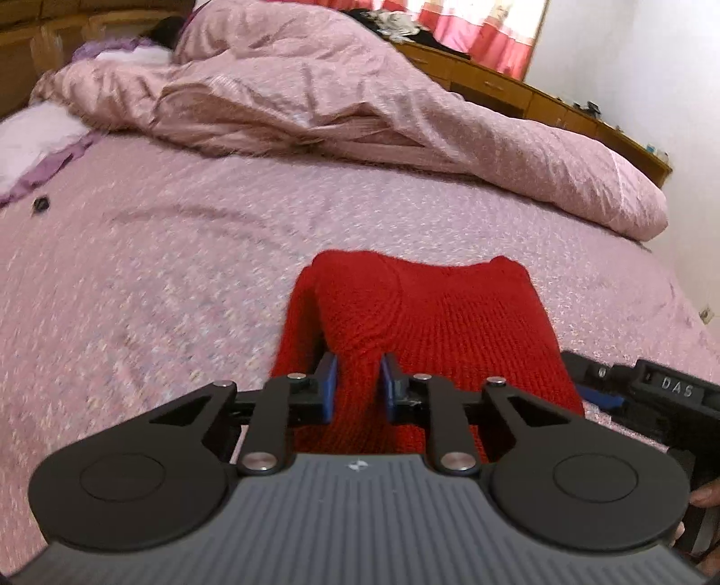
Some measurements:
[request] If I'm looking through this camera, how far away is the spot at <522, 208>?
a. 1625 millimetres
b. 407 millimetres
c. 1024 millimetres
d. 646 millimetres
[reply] d
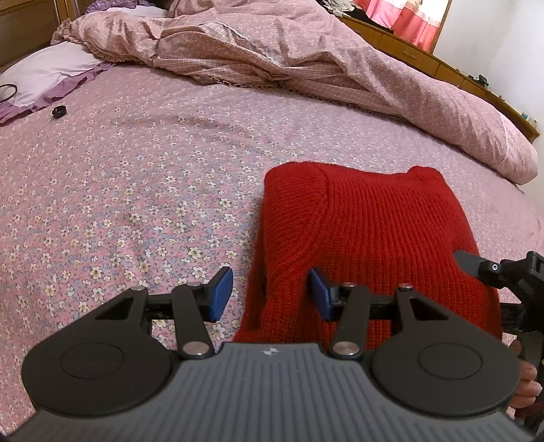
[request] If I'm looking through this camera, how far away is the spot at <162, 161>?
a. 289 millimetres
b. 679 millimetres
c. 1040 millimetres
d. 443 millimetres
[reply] a
